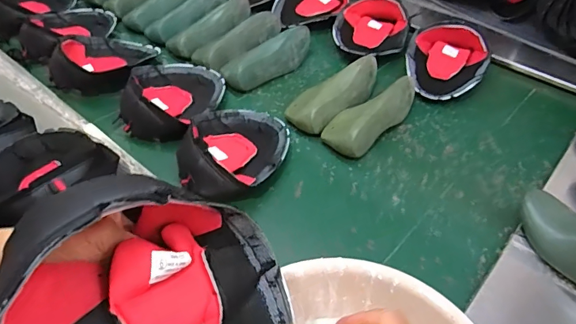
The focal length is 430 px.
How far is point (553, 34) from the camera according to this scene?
1.06 m

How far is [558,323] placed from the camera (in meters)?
0.58

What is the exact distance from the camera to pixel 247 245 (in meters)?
0.37

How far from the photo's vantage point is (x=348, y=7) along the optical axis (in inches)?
45.80

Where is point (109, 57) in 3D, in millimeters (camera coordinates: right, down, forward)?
(-428, -249, 1031)

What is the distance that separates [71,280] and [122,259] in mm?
37

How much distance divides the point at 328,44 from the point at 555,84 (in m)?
0.55

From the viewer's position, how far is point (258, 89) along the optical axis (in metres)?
0.99

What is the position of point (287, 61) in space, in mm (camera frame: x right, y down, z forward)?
(-2, -236, 1018)

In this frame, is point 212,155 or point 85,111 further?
point 85,111

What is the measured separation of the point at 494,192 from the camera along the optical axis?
0.77 m

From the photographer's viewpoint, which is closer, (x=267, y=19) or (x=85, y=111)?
(x=85, y=111)

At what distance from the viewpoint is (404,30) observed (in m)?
1.11

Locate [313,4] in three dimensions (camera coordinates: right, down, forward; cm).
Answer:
(7.2, -45.3, 124.4)

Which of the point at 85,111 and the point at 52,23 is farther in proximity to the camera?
the point at 52,23

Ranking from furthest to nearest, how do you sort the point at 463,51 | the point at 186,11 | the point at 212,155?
the point at 186,11 > the point at 463,51 > the point at 212,155

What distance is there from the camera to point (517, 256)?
2.129 ft

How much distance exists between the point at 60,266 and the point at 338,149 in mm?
581

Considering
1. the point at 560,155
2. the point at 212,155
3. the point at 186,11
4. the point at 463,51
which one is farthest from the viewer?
the point at 186,11

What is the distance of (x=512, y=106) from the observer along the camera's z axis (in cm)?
97.5

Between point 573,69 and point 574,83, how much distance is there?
0.05 metres

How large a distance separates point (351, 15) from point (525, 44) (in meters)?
0.46

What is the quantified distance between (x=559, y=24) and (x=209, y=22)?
845mm
